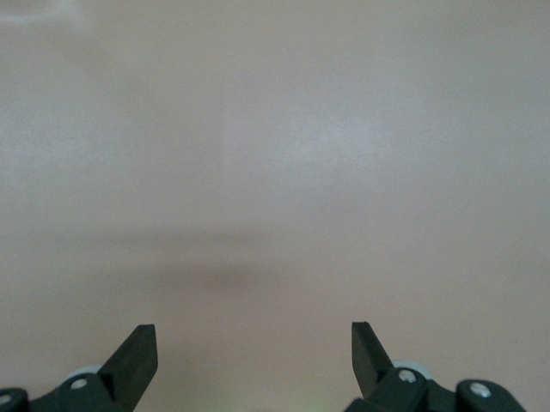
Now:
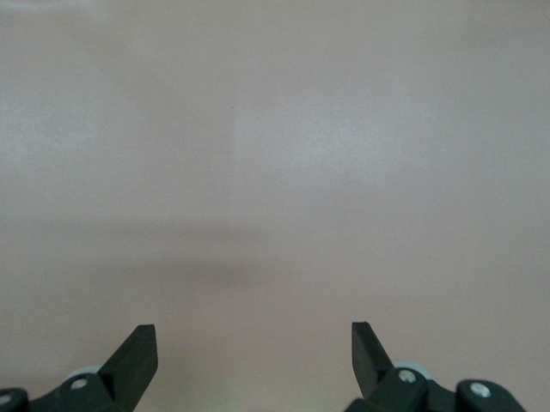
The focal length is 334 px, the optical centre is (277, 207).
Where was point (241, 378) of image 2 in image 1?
[241, 378]
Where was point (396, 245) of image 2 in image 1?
[390, 240]
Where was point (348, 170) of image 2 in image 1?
[338, 167]
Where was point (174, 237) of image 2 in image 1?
[168, 241]
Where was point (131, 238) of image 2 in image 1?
[126, 244]
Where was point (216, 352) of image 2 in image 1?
[216, 353]
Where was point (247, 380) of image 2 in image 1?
[247, 380]
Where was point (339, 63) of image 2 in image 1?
[323, 60]
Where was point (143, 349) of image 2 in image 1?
on the gripper
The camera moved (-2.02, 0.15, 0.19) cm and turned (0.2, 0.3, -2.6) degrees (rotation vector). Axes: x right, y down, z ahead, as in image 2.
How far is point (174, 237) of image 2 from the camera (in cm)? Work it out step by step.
Same point in image 1: (168, 241)
Lens distortion: small
Without the rotation = (168, 241) rotated by (-0.2, -0.3, 2.6) degrees = (165, 237)
Disparity in x = 165 - 174 = -9 px, too small to triangulate
Estimated depth ≈ 68.2 cm
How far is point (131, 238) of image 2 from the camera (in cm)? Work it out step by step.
Same point in image 1: (126, 244)
Lens distortion: small
Without the rotation = (126, 244) rotated by (-0.2, -0.3, 2.6) degrees = (122, 238)
Disparity in x = 122 - 131 = -9 px, too small to triangulate
Estimated depth ≈ 68.4 cm
